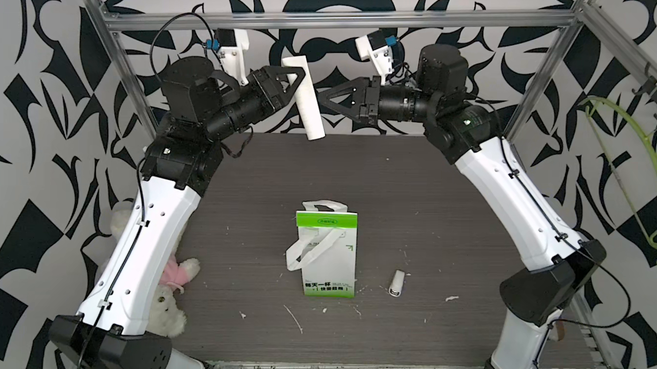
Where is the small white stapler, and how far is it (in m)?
(396, 287), 0.878 m
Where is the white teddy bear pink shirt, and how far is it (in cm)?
(167, 314), 79.9 cm
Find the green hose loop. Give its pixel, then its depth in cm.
(587, 101), 90.8 cm
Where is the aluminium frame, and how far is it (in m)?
(580, 17), 0.915 m
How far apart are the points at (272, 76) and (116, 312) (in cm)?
36.7
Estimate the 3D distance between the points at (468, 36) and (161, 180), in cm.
89.7
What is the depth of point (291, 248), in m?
0.702
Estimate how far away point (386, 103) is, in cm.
58.3
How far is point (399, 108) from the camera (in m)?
0.581
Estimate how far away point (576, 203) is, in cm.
96.0
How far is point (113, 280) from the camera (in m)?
0.414
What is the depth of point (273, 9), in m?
0.939
